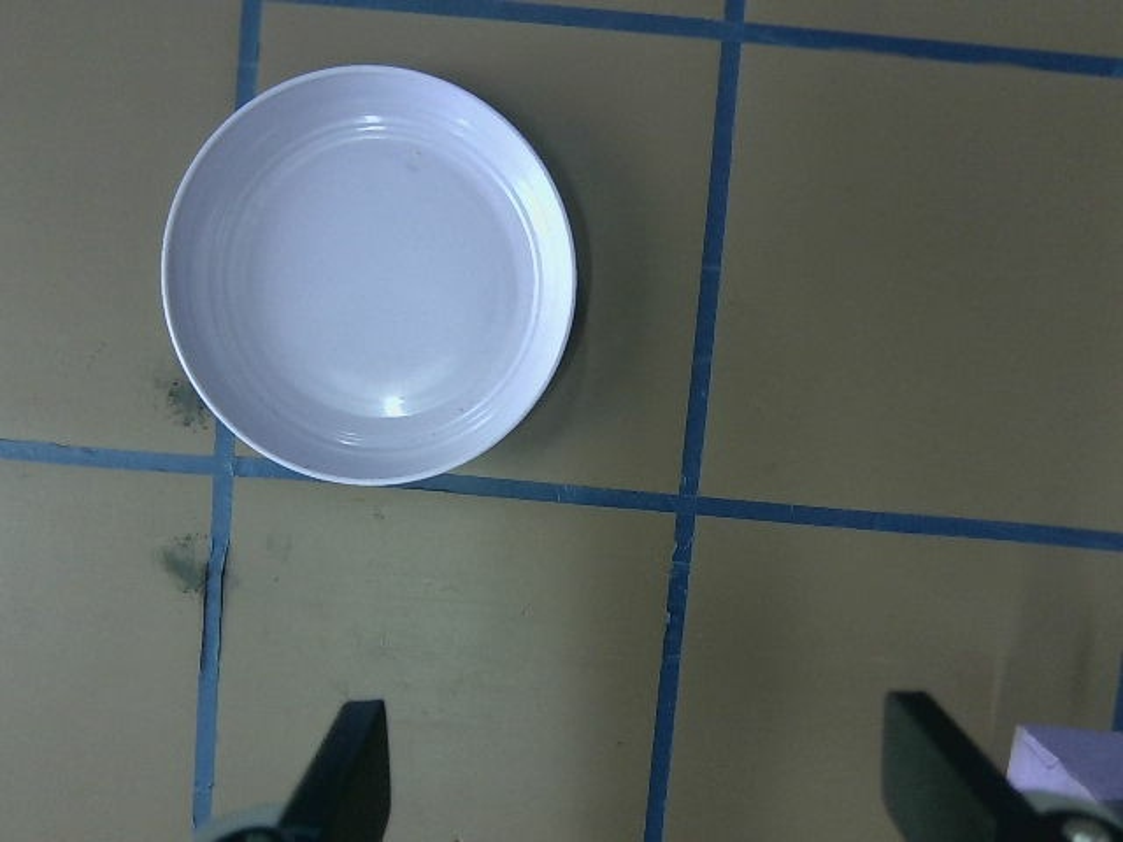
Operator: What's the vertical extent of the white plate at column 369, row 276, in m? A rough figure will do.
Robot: 0.02 m
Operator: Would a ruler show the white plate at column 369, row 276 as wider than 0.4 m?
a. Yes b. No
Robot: b.
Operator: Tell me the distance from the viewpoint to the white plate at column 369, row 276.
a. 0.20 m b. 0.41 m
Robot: b.
